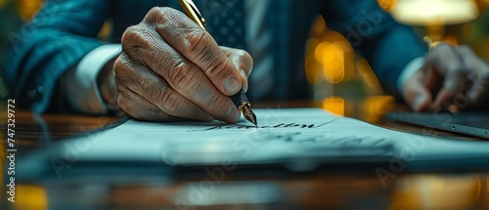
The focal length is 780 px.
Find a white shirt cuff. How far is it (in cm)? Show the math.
Position in the image: (88, 80)
Edges: (77, 110), (104, 45)
Apparent span = √((104 − 77)² + (110 − 45)²) = 70 px
Physical span ≈ 6.0 cm
Depth = focal length × physical span / apparent span = 780 × 6.0 / 70 = 66.9 cm
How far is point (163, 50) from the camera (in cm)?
51.5
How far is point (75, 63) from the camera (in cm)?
69.1
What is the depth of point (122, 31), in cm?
50.7
